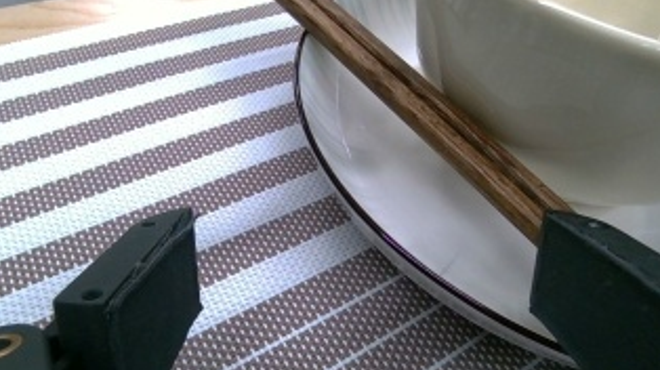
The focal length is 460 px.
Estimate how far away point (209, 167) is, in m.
0.152
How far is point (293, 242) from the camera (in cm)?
13.7
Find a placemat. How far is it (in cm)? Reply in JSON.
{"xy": [70, 131], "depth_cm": 15.6}
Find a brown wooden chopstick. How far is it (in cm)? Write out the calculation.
Location: (457, 137)
Endpoints: (388, 104), (417, 73)
Size in the image = √((417 - 388)² + (104 - 73)²) = 42 px
Real size ≈ 1.1 cm
Distance = focal length × real size / size in the image = 460 × 1.1 / 42 = 12.0 cm
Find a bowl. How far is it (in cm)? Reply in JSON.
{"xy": [600, 55], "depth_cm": 8.2}
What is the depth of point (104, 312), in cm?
6.4
